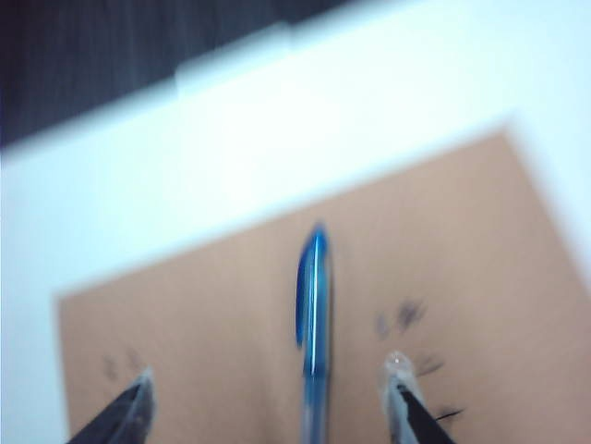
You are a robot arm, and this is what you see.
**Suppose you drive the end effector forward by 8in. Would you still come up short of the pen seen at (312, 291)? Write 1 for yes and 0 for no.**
0

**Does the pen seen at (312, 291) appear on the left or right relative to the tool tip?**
To line up with the pen seen at (312, 291), the gripper must shift right.

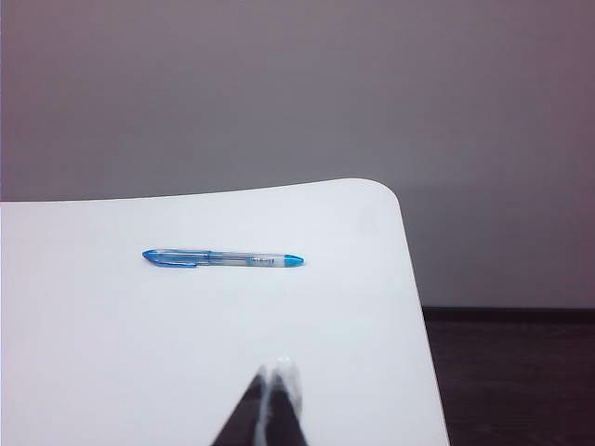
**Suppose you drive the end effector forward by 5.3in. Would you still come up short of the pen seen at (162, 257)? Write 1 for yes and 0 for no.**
1

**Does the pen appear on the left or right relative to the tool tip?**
To line up with the pen, the gripper must shift left.

